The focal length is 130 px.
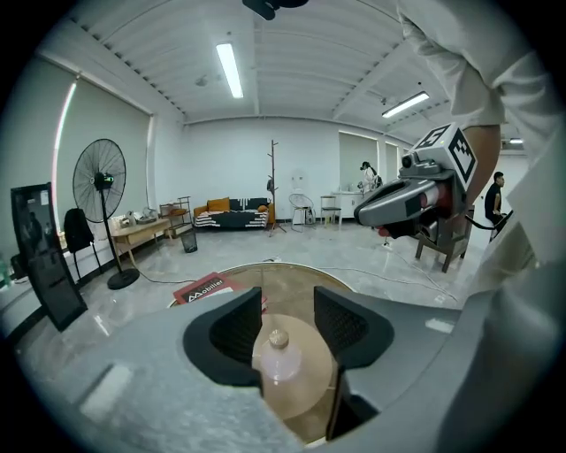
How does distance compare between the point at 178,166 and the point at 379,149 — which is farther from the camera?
the point at 379,149

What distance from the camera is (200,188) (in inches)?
114.51

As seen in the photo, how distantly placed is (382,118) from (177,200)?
18.584 feet

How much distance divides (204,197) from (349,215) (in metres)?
3.604

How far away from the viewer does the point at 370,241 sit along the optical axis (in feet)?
6.459

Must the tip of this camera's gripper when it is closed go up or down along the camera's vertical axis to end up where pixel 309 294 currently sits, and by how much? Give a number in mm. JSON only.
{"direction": "down", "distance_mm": 198}

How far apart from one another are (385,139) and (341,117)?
1.837 m

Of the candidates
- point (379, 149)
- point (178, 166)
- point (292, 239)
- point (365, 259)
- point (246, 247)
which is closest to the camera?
point (365, 259)

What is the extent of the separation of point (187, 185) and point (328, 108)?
3983 millimetres

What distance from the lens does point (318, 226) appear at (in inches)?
119.65

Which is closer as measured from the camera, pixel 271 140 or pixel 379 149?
pixel 271 140

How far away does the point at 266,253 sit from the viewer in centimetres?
171.7

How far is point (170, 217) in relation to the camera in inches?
86.23

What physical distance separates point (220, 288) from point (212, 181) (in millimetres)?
3246

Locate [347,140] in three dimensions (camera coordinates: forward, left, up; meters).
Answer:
(3.211, -1.761, 2.378)

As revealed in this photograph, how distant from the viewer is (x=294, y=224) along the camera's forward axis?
3.225m

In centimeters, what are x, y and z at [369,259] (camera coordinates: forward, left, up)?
(142.3, -101.5, -42.6)

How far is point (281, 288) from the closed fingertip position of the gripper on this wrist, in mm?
417

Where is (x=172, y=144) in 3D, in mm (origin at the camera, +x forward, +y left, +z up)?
(2220, 2522, 1801)

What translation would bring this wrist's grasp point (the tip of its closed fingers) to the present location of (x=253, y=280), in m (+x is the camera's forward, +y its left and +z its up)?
(0.410, 0.137, -0.177)

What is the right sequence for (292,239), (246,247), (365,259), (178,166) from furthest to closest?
(178,166)
(292,239)
(246,247)
(365,259)

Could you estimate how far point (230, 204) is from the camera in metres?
3.072

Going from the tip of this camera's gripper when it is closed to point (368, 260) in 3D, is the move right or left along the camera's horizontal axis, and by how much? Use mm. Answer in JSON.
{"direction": "right", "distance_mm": 980}

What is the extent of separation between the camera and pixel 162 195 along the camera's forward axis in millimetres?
2099

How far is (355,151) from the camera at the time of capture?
3.321m

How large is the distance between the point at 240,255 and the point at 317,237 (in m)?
1.338

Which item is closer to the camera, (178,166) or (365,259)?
(365,259)
